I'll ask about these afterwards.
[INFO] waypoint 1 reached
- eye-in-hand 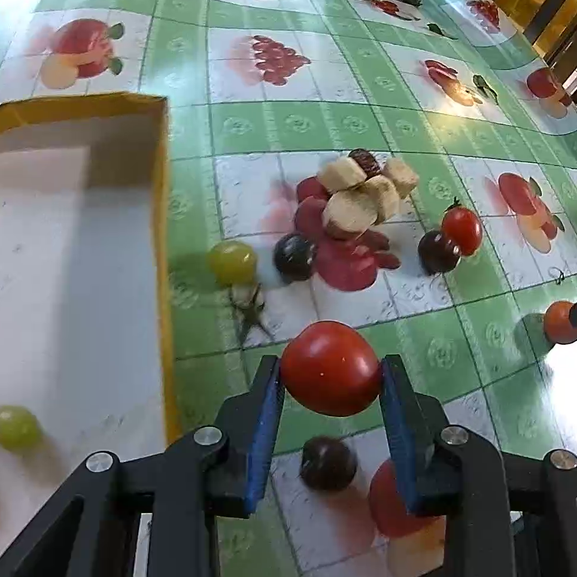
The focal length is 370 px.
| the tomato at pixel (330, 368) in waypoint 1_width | 2.9 centimetres. |
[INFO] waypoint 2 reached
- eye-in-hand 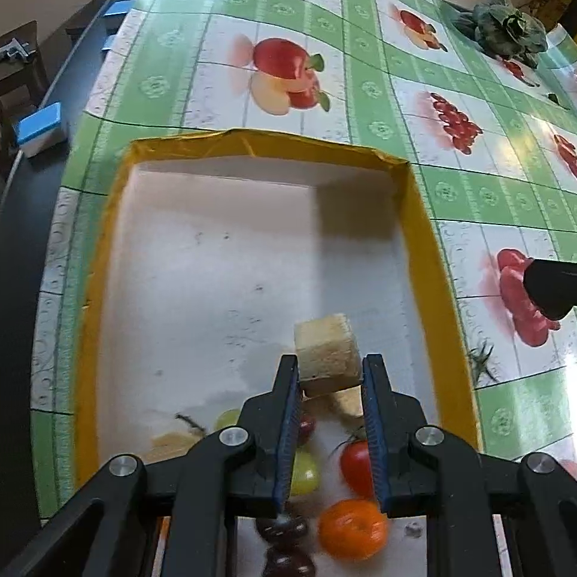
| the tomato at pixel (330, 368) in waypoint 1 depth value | 10.5 centimetres. |
